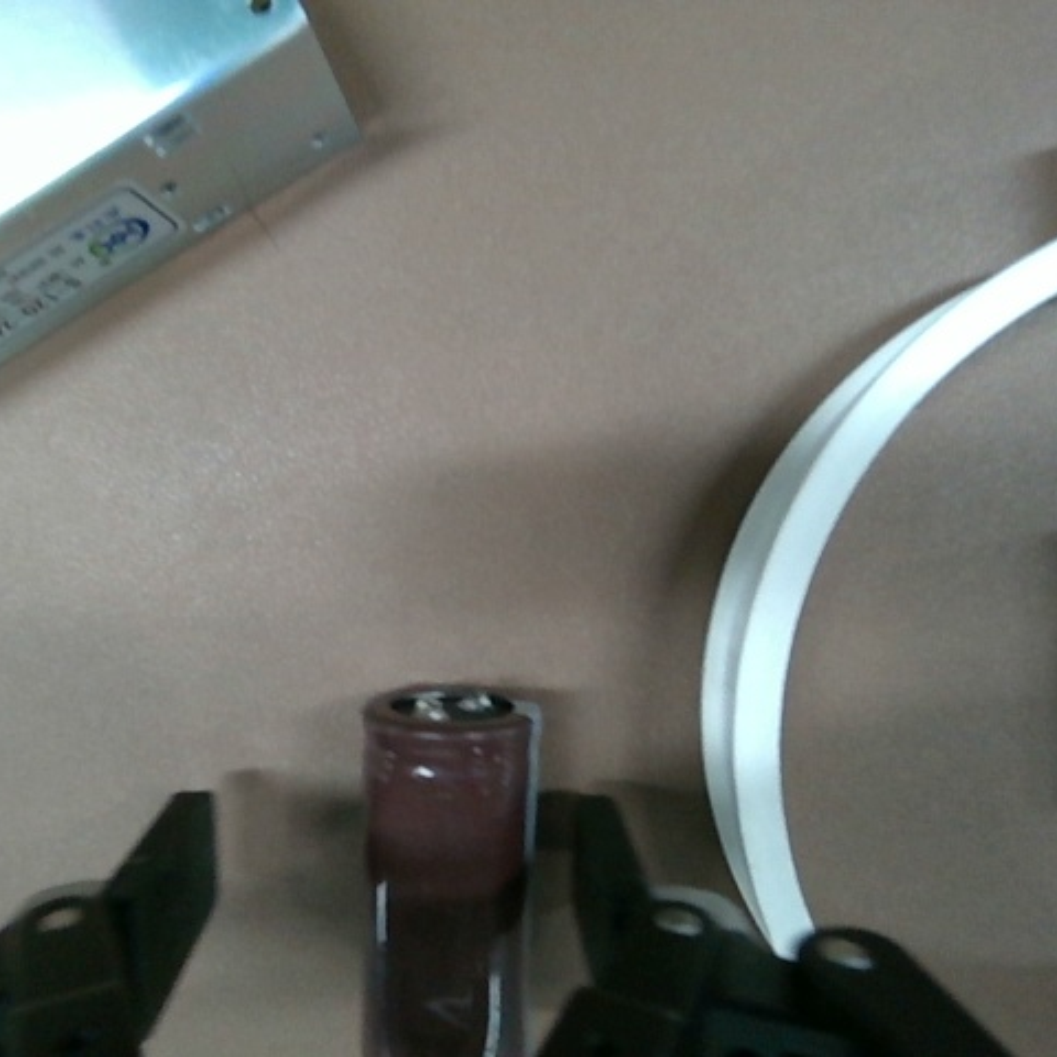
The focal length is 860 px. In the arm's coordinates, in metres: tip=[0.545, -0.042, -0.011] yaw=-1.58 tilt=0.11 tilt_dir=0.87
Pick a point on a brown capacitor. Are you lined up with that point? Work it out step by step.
Brown capacitor: at (443, 848)
Going straight down, the gripper lands at: (391, 860)
Error right in the image ≈ 0.014 m
Error up in the image ≈ 0.016 m
Image right, in the arm's axes = (cos(yaw), sin(yaw)) = (cos(-1.58), sin(-1.58)) = (-0.009, -1.000)
Image up, in the arm's axes = (-sin(yaw), cos(yaw)) = (1.000, -0.009)
Move = error right · image right + error up · image up = 0.014 · (-0.009, -1.000) + 0.016 · (1.000, -0.009) = (0.016, -0.014) m
New position = tip + move = (0.545, -0.042) + (0.016, -0.014) = (0.561, -0.056) m
Distance to move = √(0.016² + (-0.014)²) = 0.021 m
Lined up (within 0.02 m)? 0.021 ≥ 0.02, so no
